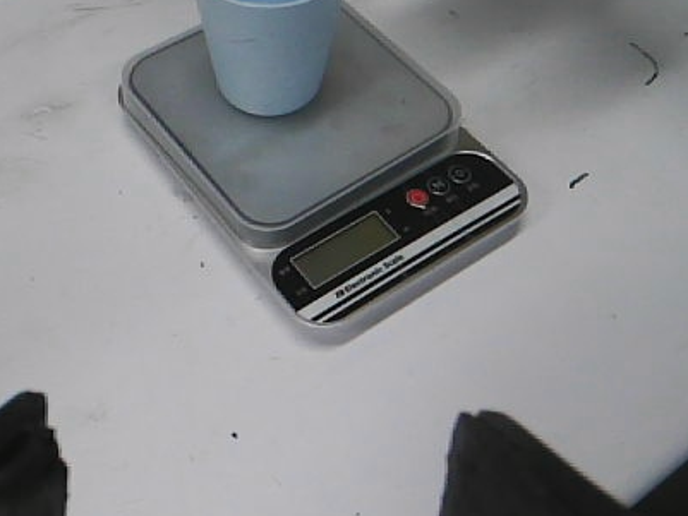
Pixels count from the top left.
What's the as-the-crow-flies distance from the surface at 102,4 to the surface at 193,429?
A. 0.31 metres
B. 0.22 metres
A
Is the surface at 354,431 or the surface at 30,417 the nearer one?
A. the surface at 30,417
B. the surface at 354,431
A
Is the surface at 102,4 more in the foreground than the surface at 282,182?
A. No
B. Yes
A
